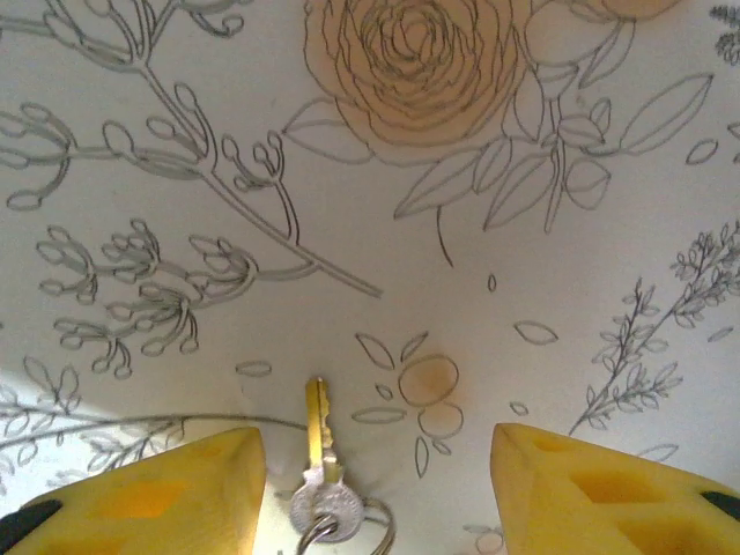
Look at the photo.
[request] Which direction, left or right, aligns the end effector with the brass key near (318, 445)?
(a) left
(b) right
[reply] (a)
